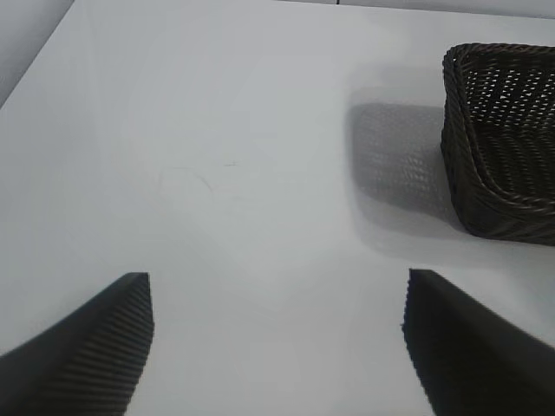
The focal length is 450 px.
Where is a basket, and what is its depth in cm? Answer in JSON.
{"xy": [498, 134], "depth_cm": 49.4}
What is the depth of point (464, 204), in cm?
40.4
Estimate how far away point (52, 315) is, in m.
0.35
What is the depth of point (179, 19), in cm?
61.3
